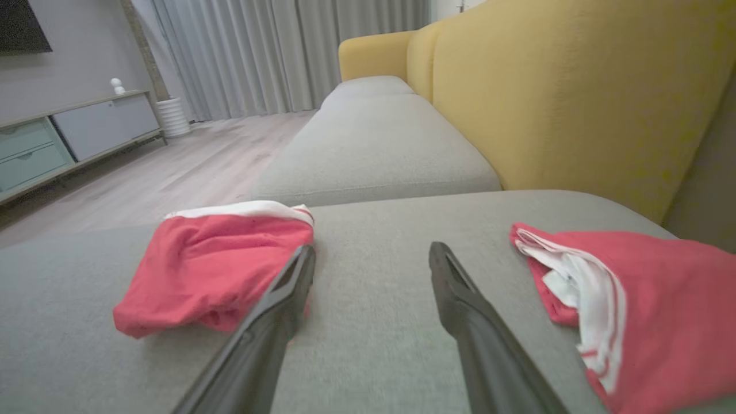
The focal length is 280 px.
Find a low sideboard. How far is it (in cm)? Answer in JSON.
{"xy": [69, 138], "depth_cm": 178.3}
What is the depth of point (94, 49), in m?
2.268
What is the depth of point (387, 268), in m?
0.284
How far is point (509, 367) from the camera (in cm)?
6.2
